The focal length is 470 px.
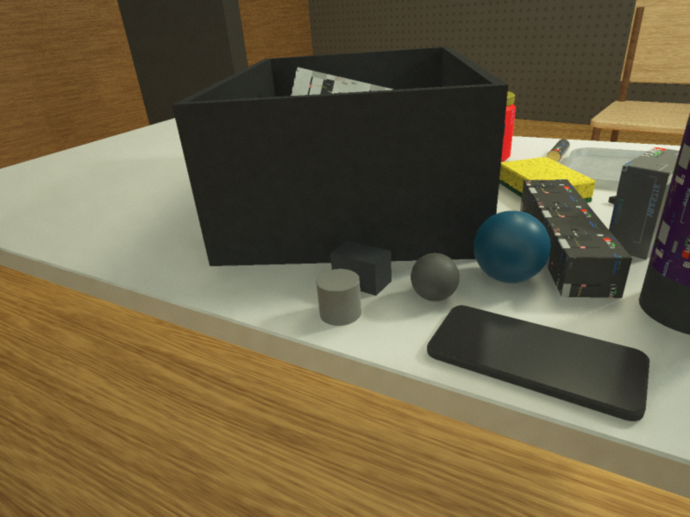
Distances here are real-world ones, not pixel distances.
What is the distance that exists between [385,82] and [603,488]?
0.912m

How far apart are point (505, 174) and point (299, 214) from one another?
1.078 feet

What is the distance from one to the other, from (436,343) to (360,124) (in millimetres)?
207

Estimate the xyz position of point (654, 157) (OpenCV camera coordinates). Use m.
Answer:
(0.302, -0.099, 0.459)

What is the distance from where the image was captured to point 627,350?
338 millimetres

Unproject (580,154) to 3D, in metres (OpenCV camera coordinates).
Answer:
(0.375, -0.165, 0.749)

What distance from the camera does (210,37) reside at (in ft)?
6.010

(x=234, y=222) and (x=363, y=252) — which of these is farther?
(x=234, y=222)

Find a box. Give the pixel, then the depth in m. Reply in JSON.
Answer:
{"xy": [576, 241], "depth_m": 0.420}

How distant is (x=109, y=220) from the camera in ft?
2.136

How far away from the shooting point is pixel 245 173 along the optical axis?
1.503ft

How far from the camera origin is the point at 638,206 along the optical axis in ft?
1.473

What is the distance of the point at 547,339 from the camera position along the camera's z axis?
0.355 meters

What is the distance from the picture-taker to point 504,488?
0.979 meters

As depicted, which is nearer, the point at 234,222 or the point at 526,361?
the point at 526,361

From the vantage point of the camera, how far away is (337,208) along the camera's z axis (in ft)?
1.539

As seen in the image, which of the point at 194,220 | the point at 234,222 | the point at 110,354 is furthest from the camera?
the point at 110,354

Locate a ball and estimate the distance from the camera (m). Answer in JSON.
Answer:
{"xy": [511, 246], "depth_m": 0.403}

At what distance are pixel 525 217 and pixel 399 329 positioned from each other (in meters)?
0.149

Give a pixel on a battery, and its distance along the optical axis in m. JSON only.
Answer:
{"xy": [559, 150], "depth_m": 0.729}
